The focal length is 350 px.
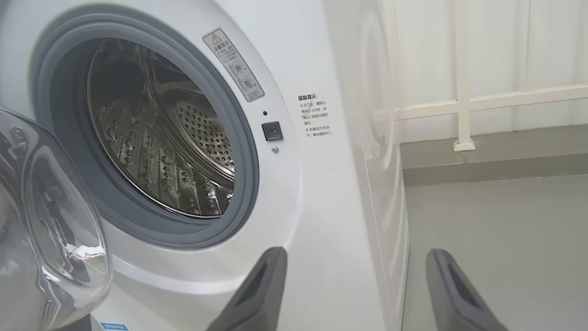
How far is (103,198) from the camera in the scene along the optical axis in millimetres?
601

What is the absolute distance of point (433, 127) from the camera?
50.06 inches

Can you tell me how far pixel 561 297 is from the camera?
60.2 centimetres

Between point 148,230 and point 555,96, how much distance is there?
1193 millimetres

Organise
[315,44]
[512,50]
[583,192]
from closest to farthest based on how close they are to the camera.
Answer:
[315,44] → [583,192] → [512,50]

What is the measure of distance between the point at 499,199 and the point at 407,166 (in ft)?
1.04

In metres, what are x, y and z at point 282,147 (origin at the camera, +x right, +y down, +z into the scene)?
(-0.013, -0.020, 0.451)

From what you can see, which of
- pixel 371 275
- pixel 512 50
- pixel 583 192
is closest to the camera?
pixel 371 275

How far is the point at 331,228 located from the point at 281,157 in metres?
0.11

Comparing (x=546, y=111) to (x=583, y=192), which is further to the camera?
(x=546, y=111)

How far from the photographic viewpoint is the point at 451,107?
1167 mm

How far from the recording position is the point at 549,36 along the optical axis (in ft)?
3.40

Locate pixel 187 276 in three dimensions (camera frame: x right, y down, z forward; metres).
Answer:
(-0.179, 0.187, 0.601)

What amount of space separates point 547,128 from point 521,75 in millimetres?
247

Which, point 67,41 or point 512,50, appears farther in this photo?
point 512,50

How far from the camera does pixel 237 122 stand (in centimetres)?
45.6

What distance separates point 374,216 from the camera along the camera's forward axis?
1.508 ft

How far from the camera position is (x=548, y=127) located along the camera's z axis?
3.903ft

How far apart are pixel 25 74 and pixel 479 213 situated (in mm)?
1008

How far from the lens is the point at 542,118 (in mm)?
1185

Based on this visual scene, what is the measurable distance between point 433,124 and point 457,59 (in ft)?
0.79

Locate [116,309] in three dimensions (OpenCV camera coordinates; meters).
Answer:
(-0.338, 0.275, 0.685)

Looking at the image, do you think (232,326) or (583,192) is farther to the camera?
(583,192)
